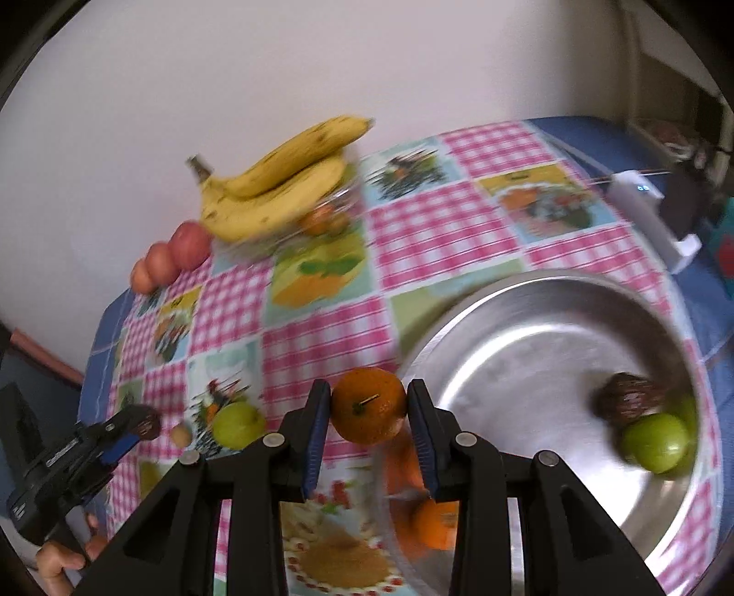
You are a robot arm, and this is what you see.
Input: the depth at the spot at pixel 432,86 in mm? Leave out the unit.
Output: 274
Input: From where the camera stands, is the steel tray near 527,348 or the small tan fruit near 180,434 closer?
Output: steel tray
Input: How far away does the spot at pixel 326,284 sit from the point where this was shot in mm? Leave out the unit.
Output: 259
Input: I want the one farther from the camera, the spot at pixel 486,263 or the spot at pixel 482,328.
Output: spot at pixel 486,263
Input: Estimate the distance from the camera to the spot at pixel 480,148. (in mm) Leave out the unit.
Output: 288
Input: distance from camera to the spot at pixel 230,282 in mm? Leave out the unit.
Output: 328
Input: Would you say the spot at pixel 442,90 sits under 100 mm away from the camera?
Output: No.
Input: How much is the distance from the small tan fruit near 180,434 to the steel tray near 527,348 in mm? Leave out the unit.
Output: 322
